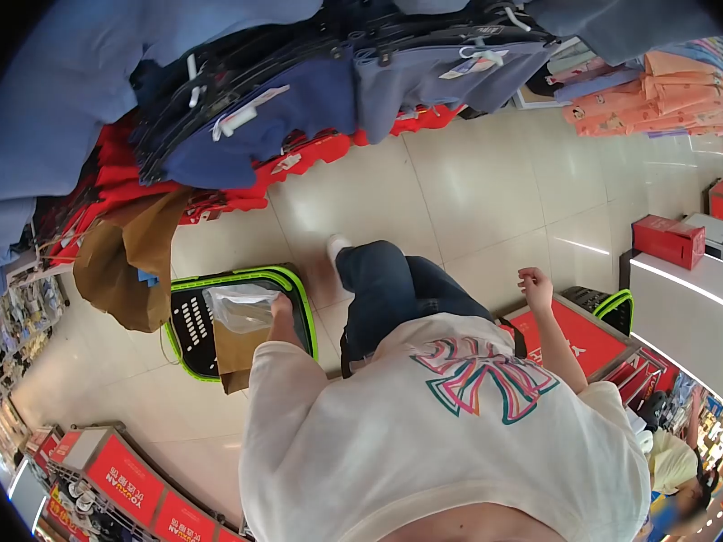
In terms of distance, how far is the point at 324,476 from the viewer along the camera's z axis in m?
0.156

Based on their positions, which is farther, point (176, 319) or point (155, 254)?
point (176, 319)

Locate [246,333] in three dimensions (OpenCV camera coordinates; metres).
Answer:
(-0.338, 0.180, 0.750)

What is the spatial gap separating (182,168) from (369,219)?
906 mm

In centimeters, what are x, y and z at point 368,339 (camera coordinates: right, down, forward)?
(1.1, 11.3, 44.8)

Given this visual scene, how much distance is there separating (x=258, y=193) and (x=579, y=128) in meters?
1.103

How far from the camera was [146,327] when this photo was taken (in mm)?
451

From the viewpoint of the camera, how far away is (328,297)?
123.3 centimetres

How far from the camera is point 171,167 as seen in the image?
27.5 cm

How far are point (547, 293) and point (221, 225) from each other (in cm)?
119.7

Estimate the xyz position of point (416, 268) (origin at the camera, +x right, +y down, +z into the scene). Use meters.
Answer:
(0.137, -0.006, 0.684)

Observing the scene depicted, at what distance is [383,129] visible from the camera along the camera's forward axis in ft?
1.678

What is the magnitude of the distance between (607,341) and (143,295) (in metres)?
1.485

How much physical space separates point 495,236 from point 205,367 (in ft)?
4.521

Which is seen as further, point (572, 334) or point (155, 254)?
point (572, 334)

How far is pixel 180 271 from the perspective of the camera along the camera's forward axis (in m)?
1.129

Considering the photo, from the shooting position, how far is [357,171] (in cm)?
109.3

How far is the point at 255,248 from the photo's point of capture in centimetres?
115.5

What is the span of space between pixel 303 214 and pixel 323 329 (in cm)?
53.6

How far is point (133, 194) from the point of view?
43.3 cm
